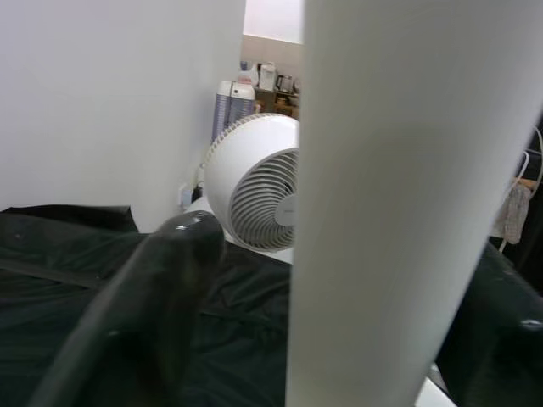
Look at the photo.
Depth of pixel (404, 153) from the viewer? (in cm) 5 centimeters.
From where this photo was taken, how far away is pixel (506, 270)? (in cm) 7 centimeters.
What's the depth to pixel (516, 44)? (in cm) 5 centimeters.
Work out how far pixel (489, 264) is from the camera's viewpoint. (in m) 0.07 meters.
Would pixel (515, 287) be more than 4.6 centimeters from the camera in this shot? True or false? True.
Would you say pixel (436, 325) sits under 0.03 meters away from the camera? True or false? False.
